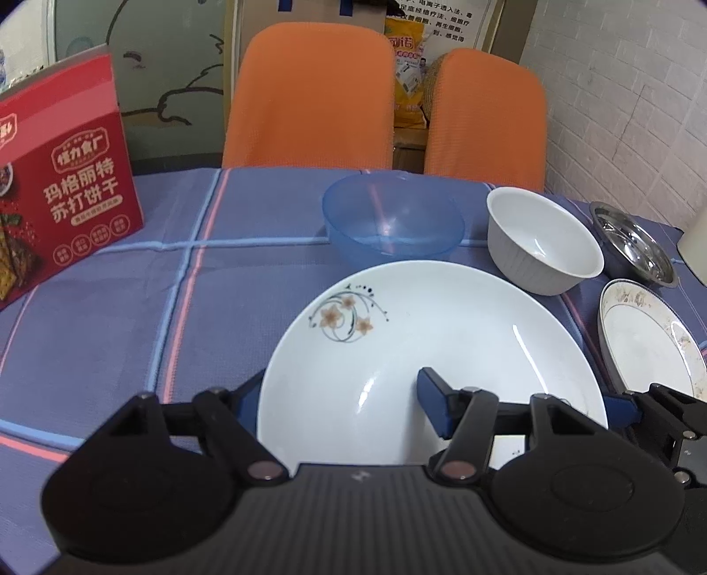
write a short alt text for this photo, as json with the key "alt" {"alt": "a black gripper in front of a white floral plate on a blue checked tablecloth, with bowls, a red box and orange chairs beyond"}
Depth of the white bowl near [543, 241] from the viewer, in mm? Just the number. 275
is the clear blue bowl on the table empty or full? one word empty
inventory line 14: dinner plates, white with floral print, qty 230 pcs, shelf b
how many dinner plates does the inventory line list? it lists 230 pcs of dinner plates.
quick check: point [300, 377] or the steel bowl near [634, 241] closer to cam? point [300, 377]
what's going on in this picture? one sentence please a black gripper is at a table with a blue checked cloth, with a big floral plate right in front of it, some bowls and a smaller plate nearby, and two orange chairs behind.
